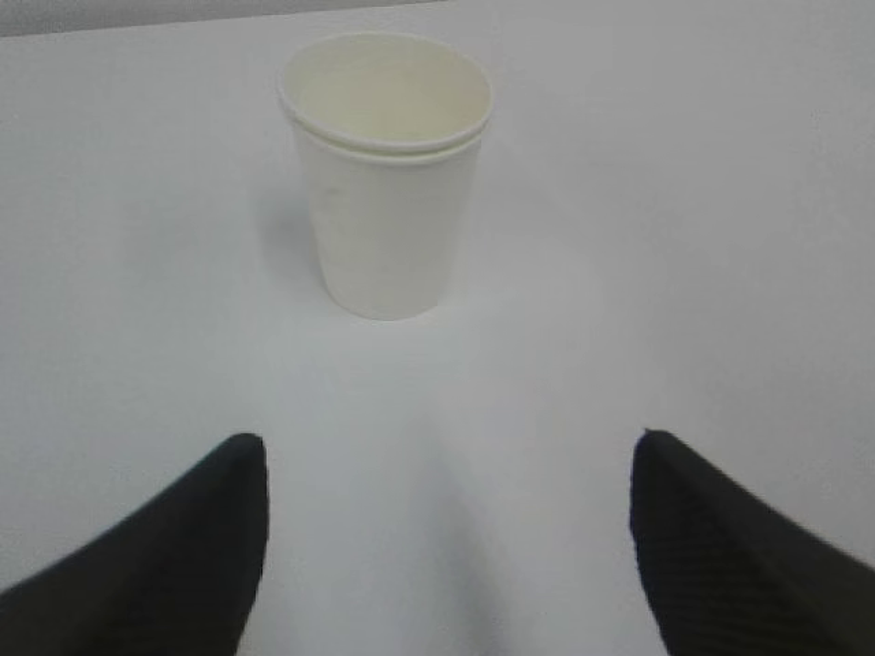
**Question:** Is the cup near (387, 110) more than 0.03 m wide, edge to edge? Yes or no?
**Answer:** Yes

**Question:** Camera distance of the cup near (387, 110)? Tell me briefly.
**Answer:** The cup near (387, 110) appears at a camera distance of 23.9 cm.

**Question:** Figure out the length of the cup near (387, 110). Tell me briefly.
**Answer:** Along its longest axis, the cup near (387, 110) measures 9.8 cm.

